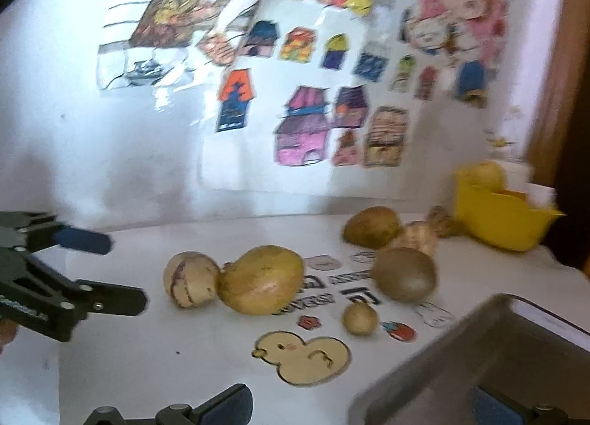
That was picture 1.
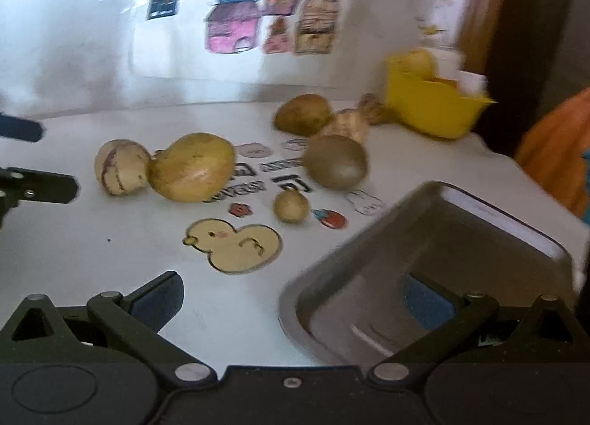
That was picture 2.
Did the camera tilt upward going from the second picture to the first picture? yes
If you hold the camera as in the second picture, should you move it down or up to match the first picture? up
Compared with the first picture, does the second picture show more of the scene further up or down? down
